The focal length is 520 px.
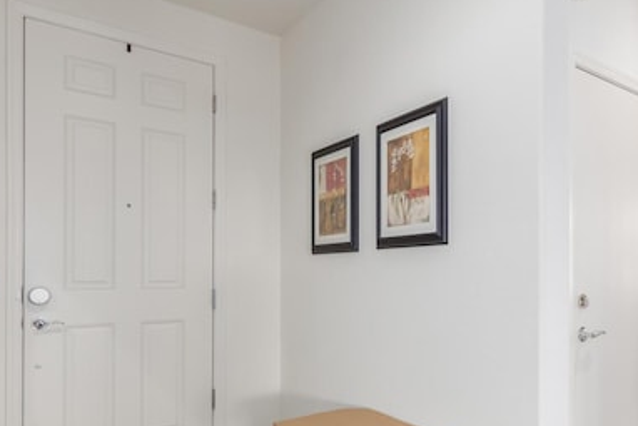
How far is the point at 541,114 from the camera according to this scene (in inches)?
65.2

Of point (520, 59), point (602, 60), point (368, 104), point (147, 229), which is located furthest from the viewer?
point (147, 229)

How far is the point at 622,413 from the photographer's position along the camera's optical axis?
211 cm

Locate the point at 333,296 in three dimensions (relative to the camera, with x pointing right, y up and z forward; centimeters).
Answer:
(9, -46, 282)

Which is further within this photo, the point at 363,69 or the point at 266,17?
the point at 266,17

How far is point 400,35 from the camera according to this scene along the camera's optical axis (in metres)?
2.41

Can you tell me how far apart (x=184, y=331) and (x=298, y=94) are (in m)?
1.57

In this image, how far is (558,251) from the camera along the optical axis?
5.42ft

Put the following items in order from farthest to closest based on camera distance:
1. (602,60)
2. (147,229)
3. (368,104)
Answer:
1. (147,229)
2. (368,104)
3. (602,60)

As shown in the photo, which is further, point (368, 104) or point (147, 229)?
point (147, 229)

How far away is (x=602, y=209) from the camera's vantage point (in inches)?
82.5

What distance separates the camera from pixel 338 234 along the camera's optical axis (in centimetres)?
278

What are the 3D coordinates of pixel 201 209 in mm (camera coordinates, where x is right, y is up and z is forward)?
(-673, 8, 3247)

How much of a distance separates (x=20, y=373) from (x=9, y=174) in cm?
96

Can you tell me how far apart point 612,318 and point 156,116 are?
2621mm

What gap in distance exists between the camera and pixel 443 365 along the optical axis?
198 centimetres

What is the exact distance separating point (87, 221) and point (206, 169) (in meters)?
0.70

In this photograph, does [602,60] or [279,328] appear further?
[279,328]

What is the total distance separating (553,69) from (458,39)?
0.45m

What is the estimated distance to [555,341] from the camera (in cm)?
161

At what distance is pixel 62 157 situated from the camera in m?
2.93

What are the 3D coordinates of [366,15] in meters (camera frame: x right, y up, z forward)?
(0.25, 0.97, 2.69)

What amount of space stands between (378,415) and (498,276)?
3.02 ft
